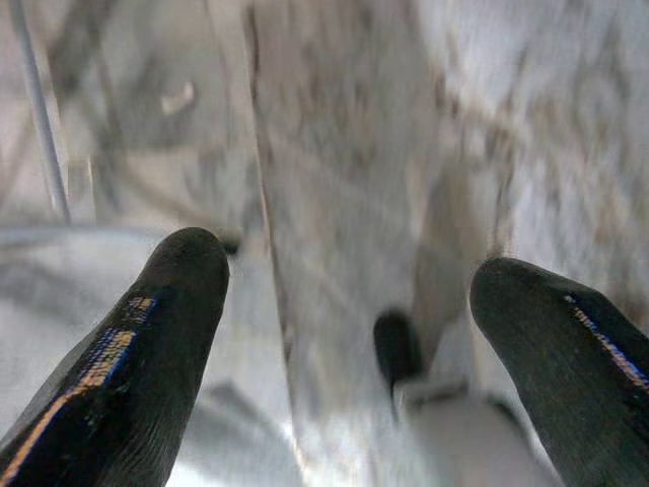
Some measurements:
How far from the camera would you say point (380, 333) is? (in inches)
In this image, the depth of point (380, 333) is roughly 26.0 in.

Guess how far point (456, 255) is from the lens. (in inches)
The distance from the camera to point (456, 255) is 26.3 in.

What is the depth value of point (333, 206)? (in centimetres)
The range from the camera to point (333, 206) is 68.5 cm.

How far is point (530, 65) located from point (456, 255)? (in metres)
A string stretched from point (530, 65) to point (456, 255) would measure 0.342 m.

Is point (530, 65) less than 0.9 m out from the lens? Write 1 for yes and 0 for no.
1

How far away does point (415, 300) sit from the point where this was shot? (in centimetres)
Point (415, 300) is at a depth of 66.4 cm.

